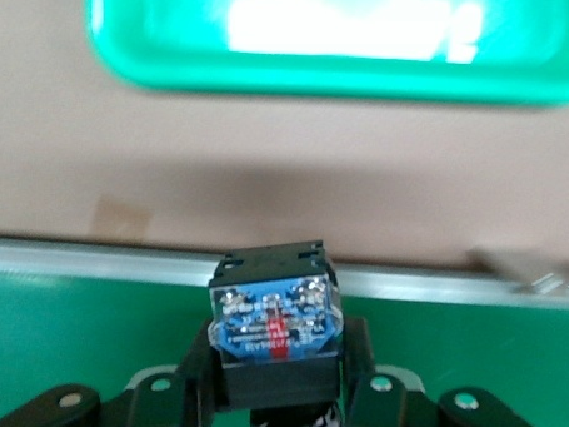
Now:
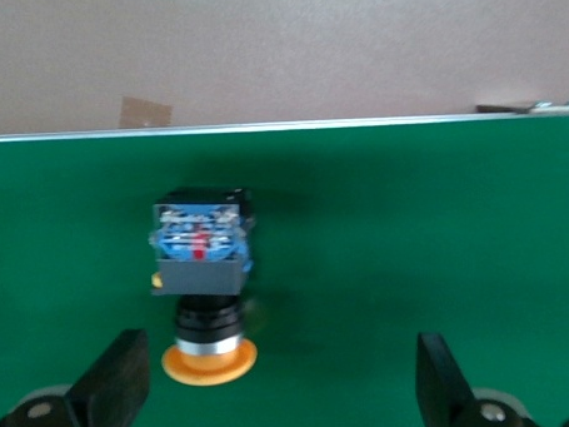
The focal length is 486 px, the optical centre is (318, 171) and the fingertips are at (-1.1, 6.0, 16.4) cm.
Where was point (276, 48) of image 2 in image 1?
[271, 167]
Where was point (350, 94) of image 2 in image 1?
[344, 224]
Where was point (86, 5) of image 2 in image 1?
[69, 97]
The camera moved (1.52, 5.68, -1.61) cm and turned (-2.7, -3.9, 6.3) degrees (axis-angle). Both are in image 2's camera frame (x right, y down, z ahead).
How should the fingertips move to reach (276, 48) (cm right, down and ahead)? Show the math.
Match in image 1: (271, 167)
Lens distortion: small
Corrected for the turn = (271, 167) rotated by (2.7, 3.9, -6.3) degrees = (303, 148)
Disparity in y = 148 - 48 = 100 px
Pixels from centre = 148 - 171 = -23 px
Depth = (focal length * move down - pixels from centre * move ahead) / disparity = (486 * 5.68 - (-23) * (-1.61)) / 100 = (2760.48 - 37.03) / 100 = 2723.45 / 100 = 27.2 cm
Right of the camera = (x - centre x) * depth / focal length = (276 - 318) * 27.2 / 486 = -2.4 cm
Down from the camera = (y - centre y) * depth / focal length = (48 - 171) * 27.2 / 486 = -6.9 cm
From the fingertips = (right, down, depth) - fingertips = (-2.4, -6.9, 27.2) - (-1.1, 6.0, 16.4) = (-1.3, -12.9, 10.8) cm
Between the fingers? no
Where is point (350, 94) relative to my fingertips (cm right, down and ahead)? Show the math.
Match in image 1: (344, 224)
Lens distortion: small
Corrected for the turn = (344, 224) rotated by (2.7, 3.9, -6.3) degrees = (382, 196)
Disparity in y = 196 - 94 = 102 px
Pixels from centre = 196 - 171 = 25 px
Depth = (focal length * move down - pixels from centre * move ahead) / disparity = (486 * 5.68 - 25 * (-1.61)) / 102 = (2760.48 - (-40.25)) / 102 = 2800.73 / 102 = 27.5 cm
Right of the camera = (x - centre x) * depth / focal length = (350 - 318) * 27.5 / 486 = 1.8 cm
Down from the camera = (y - centre y) * depth / focal length = (94 - 171) * 27.5 / 486 = -4.4 cm
From the fingertips = (right, down, depth) - fingertips = (1.8, -4.4, 27.5) - (-1.1, 6.0, 16.4) = (2.9, -10.4, 11.1) cm
Between the fingers? no
